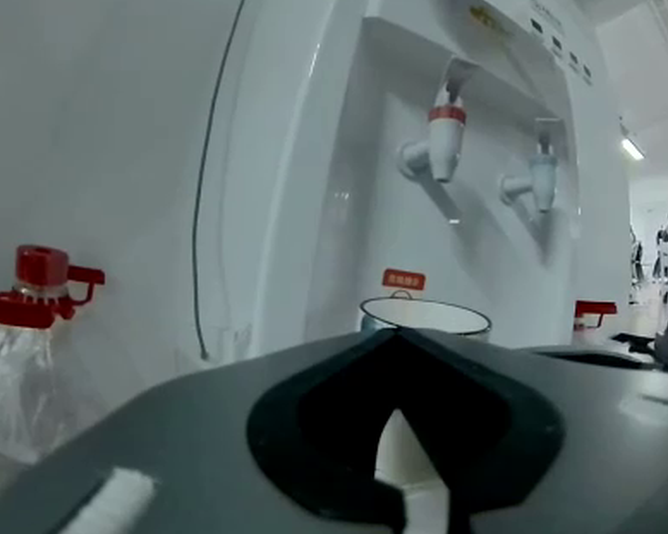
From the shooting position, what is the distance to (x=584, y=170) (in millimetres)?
602

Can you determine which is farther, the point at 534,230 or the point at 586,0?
the point at 586,0

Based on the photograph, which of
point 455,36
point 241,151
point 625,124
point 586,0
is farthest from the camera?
point 625,124

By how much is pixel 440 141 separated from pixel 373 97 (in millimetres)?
71

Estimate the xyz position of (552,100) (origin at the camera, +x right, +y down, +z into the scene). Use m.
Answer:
(0.219, -0.165, 0.166)

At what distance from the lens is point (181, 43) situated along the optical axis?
31.8cm

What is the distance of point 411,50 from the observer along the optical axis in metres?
0.15

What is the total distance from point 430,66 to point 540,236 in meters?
0.20

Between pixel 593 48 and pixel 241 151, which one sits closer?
pixel 241 151

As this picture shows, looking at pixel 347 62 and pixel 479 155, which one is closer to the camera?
pixel 347 62

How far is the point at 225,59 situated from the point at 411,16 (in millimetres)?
351

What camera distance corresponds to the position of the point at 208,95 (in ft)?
1.14

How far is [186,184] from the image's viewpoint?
0.36 meters

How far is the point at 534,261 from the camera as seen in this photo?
0.21 m

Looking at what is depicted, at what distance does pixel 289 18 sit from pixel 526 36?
406 mm

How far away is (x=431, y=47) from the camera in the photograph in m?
0.14

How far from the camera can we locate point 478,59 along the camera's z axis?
14.4cm

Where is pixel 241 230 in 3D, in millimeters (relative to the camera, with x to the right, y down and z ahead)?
(-140, -50, 393)

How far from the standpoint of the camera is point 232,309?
0.41 meters

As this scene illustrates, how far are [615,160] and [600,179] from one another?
0.922 ft

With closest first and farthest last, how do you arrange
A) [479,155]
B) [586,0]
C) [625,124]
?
[479,155] < [586,0] < [625,124]

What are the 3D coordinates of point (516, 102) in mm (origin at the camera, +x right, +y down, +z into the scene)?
(168, -152, 170)

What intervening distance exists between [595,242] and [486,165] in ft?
3.04
